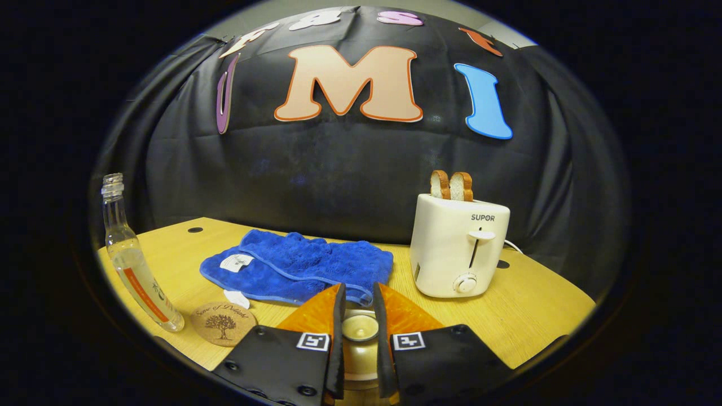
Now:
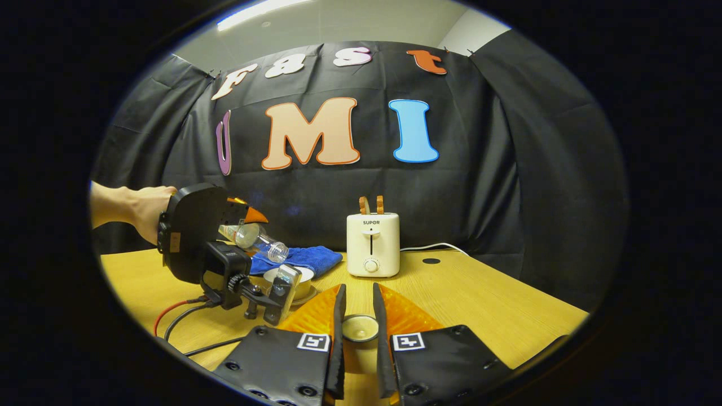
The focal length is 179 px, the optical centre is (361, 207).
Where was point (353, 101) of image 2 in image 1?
[411, 53]
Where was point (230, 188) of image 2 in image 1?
[226, 150]
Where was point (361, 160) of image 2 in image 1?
[424, 120]
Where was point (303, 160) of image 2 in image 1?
[340, 110]
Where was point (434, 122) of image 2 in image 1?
[504, 98]
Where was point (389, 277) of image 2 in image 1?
[476, 296]
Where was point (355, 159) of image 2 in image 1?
[417, 117]
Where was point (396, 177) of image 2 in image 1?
[467, 151]
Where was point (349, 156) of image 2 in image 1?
[408, 112]
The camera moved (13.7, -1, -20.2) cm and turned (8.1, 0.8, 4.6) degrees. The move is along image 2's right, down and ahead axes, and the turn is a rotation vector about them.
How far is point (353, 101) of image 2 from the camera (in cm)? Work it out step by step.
Match in image 1: (411, 53)
Lens distortion: too large to triangulate
Depth ≈ 59.8 cm
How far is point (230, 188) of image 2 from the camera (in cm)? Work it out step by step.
Match in image 1: (226, 150)
Lens distortion: too large to triangulate
Depth ≈ 63.7 cm
